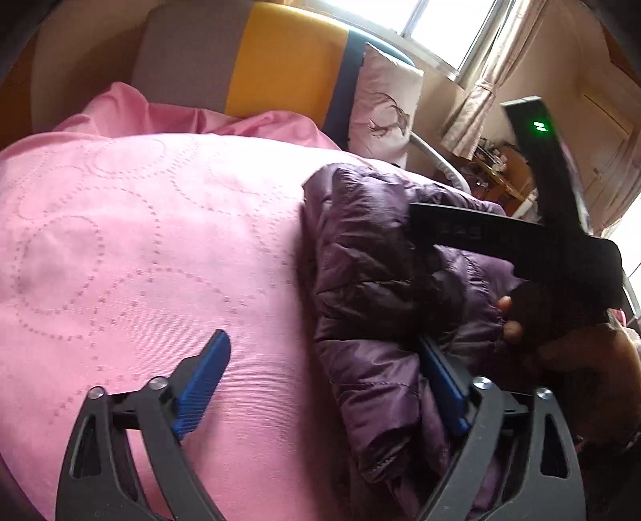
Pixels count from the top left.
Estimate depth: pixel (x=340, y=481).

It's about 10.0 centimetres away.

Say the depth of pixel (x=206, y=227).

The camera is 18.6 centimetres from pixel (x=206, y=227).

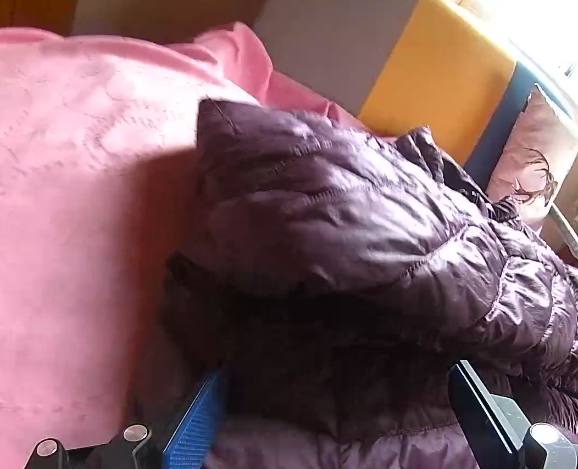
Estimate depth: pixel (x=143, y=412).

It's about 12.3 centimetres away.

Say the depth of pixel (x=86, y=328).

The camera is 13.9 centimetres from pixel (x=86, y=328).

